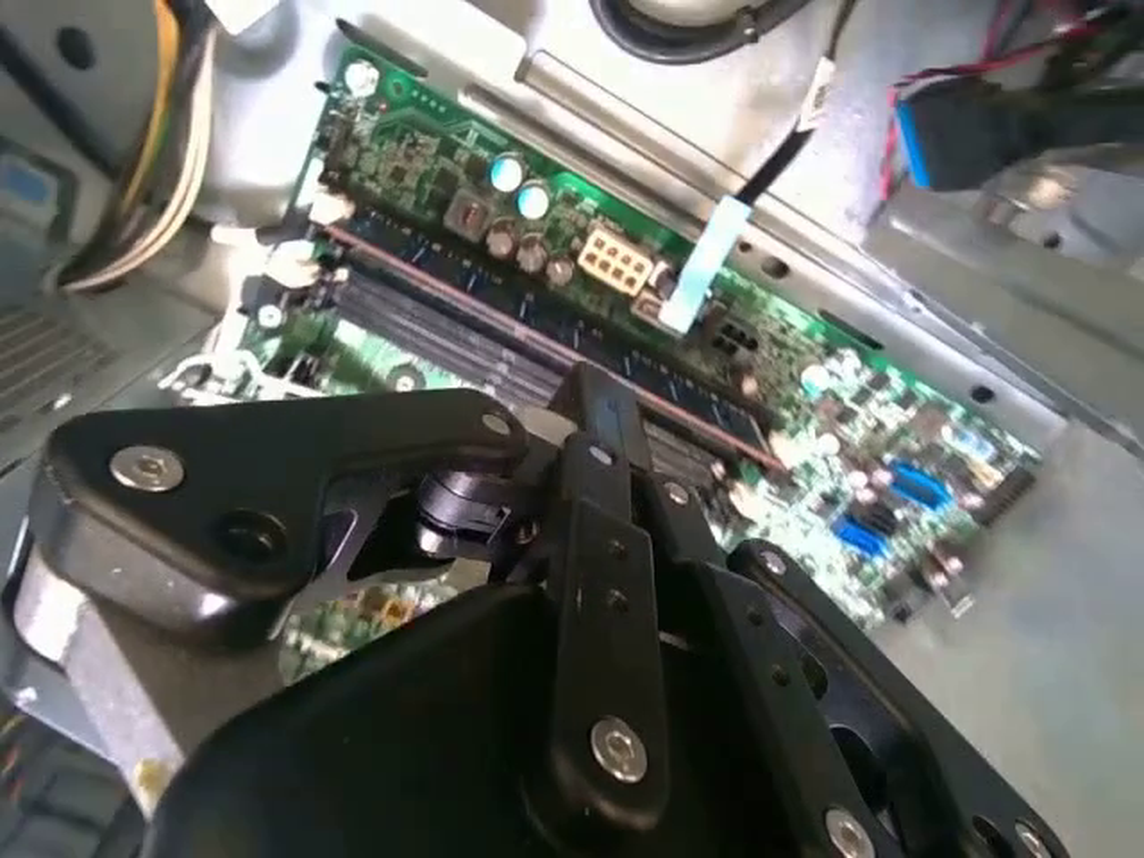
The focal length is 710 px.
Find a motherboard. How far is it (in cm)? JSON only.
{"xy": [474, 263], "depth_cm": 19.1}
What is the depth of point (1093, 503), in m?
0.213
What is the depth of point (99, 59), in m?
0.187
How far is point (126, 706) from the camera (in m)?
0.062
